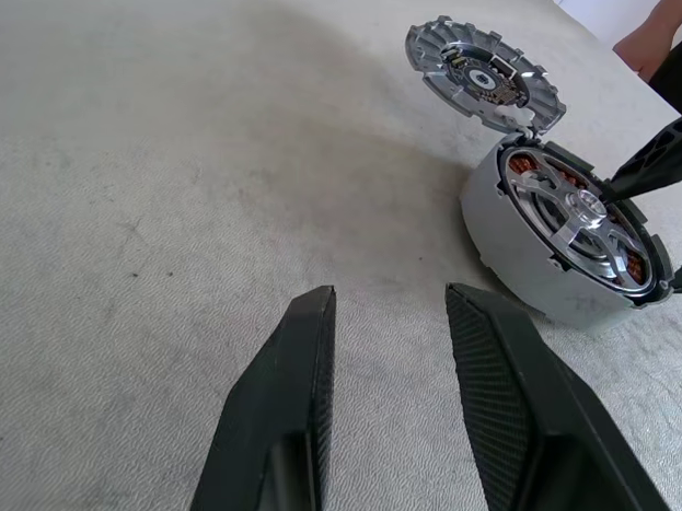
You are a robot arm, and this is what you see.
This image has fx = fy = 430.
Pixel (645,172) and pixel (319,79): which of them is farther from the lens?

Pixel (319,79)

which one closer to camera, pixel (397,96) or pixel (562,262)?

Pixel (562,262)

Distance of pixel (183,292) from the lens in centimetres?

12.2 cm

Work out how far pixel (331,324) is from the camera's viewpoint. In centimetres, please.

10.9 cm

